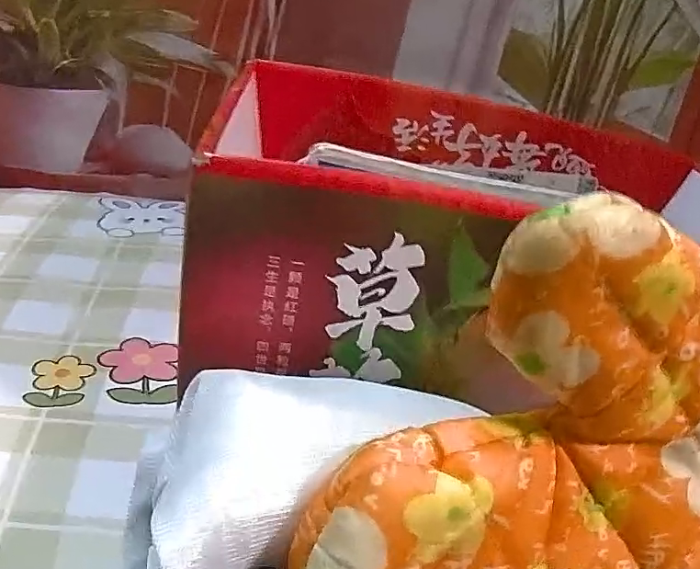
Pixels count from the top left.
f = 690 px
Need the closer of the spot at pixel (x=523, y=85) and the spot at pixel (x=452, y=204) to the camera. The spot at pixel (x=452, y=204)
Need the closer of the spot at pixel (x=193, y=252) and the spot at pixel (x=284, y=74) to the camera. The spot at pixel (x=193, y=252)
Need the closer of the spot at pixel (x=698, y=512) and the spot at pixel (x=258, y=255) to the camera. The spot at pixel (x=698, y=512)
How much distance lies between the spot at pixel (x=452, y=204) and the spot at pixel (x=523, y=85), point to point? Approximately 45.5cm
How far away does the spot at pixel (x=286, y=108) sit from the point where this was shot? Approximately 39.5cm
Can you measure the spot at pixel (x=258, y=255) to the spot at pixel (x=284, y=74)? Approximately 21.8cm
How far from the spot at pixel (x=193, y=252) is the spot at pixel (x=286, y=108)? Approximately 21.8cm
